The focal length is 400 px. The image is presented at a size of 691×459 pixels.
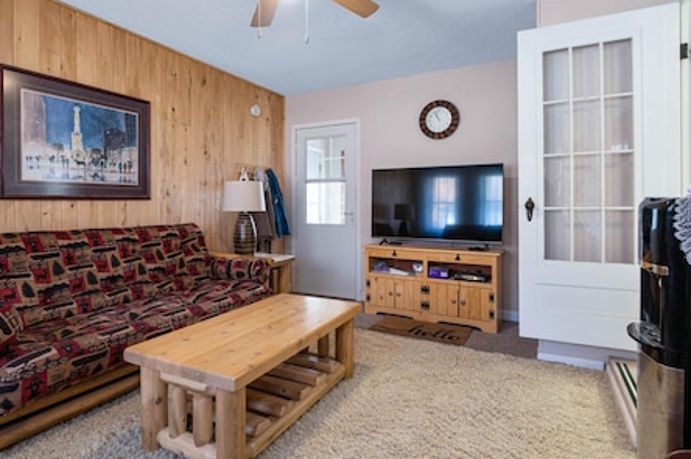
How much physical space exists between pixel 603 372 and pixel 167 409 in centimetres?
252

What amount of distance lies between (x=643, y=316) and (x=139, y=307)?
238 centimetres

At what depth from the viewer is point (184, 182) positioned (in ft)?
11.4

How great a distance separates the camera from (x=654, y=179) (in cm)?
244

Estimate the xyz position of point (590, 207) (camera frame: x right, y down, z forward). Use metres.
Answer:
(1.49, -0.14, 2.63)

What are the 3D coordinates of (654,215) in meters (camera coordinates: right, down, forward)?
(0.83, -0.04, 1.17)

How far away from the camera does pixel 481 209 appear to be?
3.69m

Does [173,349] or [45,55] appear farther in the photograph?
[45,55]

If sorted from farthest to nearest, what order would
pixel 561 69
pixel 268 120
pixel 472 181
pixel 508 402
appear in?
pixel 268 120 → pixel 472 181 → pixel 561 69 → pixel 508 402

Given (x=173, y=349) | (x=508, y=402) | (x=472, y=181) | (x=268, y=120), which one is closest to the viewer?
(x=173, y=349)

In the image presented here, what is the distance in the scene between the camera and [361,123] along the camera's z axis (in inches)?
176

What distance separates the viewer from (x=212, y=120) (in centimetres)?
374

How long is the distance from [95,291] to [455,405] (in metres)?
2.19

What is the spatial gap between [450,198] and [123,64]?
2955 mm

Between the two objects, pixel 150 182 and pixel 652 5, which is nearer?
pixel 652 5

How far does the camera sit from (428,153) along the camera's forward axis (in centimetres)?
418

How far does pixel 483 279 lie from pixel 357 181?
67.5 inches

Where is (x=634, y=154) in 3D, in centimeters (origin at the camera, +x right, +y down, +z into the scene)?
(166, -44, 249)

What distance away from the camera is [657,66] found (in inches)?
94.2

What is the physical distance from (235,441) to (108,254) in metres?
1.71

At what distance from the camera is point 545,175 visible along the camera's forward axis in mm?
2716

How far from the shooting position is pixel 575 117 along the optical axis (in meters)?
2.66

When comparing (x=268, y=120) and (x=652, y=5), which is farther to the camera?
(x=268, y=120)
